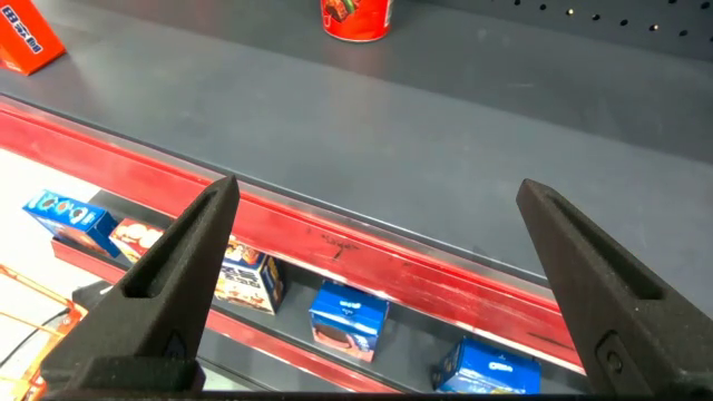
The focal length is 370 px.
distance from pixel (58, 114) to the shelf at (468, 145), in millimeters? approx. 315mm
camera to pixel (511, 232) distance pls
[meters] approx. 0.239m
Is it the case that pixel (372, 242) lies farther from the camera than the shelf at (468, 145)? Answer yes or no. no
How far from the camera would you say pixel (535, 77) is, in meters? approx. 0.330m
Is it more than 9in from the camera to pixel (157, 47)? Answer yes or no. yes
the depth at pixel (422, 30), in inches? approx. 14.1in
